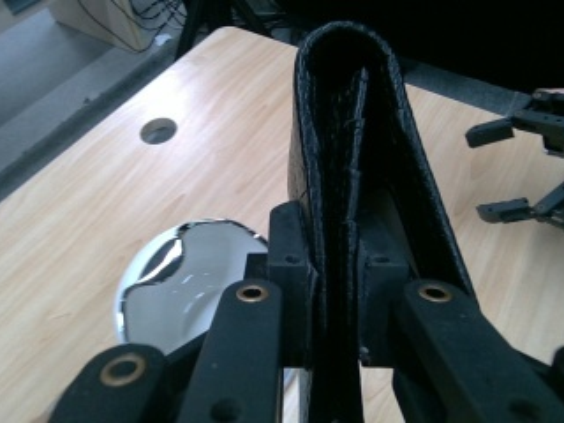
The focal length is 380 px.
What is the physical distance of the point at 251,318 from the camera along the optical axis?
6.5 centimetres

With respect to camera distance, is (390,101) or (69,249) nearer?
(390,101)

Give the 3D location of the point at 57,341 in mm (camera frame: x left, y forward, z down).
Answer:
(213, 361, 123)

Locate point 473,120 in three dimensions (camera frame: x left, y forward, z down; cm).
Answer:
(-24.5, 48.8, -11.7)

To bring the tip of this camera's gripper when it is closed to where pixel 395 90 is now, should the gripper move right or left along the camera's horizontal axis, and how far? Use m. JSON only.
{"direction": "right", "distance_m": 0.018}

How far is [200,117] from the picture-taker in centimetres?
52.0

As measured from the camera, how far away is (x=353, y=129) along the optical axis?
91mm

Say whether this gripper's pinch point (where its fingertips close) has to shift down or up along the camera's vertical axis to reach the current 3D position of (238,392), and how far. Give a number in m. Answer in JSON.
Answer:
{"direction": "down", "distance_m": 0.017}

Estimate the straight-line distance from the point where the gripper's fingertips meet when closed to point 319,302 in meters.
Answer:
0.033

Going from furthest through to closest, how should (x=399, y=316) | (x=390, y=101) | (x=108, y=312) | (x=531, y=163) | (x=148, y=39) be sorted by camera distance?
1. (x=148, y=39)
2. (x=531, y=163)
3. (x=108, y=312)
4. (x=390, y=101)
5. (x=399, y=316)

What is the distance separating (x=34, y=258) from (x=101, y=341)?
0.133 metres

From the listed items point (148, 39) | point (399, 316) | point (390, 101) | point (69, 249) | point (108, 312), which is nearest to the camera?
point (399, 316)

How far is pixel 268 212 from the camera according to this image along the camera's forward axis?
0.427 m

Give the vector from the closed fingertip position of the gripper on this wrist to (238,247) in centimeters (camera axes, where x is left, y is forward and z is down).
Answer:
(4.6, 20.8, 2.3)

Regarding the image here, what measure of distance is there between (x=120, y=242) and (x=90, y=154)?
15.0 centimetres

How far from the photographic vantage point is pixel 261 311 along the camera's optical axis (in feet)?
0.220

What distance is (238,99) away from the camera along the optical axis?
21.06 inches

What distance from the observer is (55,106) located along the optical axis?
1.431m

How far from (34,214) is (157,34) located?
144.3 cm

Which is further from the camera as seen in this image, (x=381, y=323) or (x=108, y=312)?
(x=108, y=312)

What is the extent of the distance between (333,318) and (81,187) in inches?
18.14

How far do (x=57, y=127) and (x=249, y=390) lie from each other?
1.576 metres

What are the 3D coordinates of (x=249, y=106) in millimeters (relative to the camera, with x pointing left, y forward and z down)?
(45, 526, -144)

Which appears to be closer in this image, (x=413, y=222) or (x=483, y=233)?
(x=413, y=222)

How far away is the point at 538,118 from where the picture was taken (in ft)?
1.090

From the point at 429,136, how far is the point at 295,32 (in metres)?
1.261

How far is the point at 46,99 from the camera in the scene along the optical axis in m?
1.455
